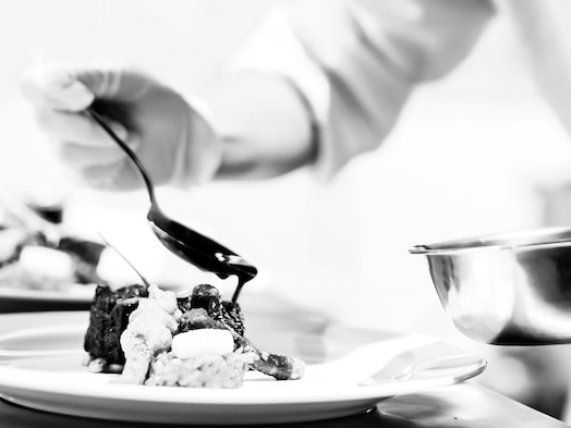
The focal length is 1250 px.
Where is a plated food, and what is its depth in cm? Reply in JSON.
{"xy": [175, 339], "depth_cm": 58.0}
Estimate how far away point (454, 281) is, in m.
0.573
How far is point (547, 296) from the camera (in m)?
0.551
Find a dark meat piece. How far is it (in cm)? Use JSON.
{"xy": [110, 321], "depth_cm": 62.9}
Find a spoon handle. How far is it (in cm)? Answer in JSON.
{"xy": [125, 149], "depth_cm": 71.6}
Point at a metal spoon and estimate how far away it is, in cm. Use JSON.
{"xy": [184, 234], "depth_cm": 69.7}
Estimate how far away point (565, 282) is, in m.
0.548
